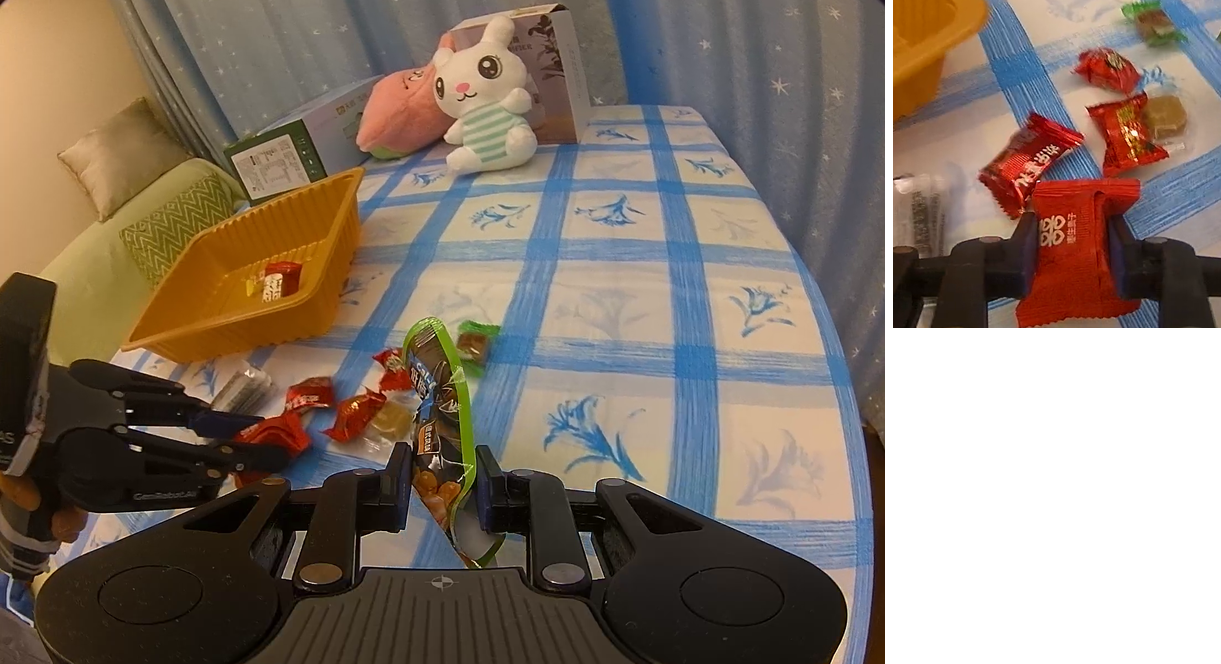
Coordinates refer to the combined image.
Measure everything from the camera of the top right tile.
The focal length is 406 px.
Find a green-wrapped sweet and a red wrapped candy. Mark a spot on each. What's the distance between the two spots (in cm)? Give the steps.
Green-wrapped sweet: pixel (1153, 22), depth ≈ 24.8 cm
Red wrapped candy: pixel (1030, 164), depth ≈ 19.2 cm
Gap across the image ≈ 10.9 cm
Depth gap = 24.8 − 19.2 = 5.6 cm
Straight-line distance = √(gap across the image² + depth gap²) = √(10.9² + 5.6²) = 12.3 cm
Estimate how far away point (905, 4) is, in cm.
22.9
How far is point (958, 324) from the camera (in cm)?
6.4
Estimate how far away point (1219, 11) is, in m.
0.276
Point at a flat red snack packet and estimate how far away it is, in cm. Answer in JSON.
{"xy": [1079, 253], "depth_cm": 13.8}
